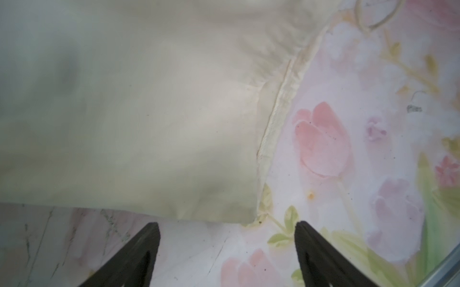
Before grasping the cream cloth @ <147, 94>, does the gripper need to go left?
Yes

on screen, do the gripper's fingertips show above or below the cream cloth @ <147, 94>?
The gripper's fingertips appear below the cream cloth @ <147, 94> in the frame.

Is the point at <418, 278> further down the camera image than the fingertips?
Yes.

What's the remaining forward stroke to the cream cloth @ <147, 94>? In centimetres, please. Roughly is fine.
8 centimetres from the fingertips.

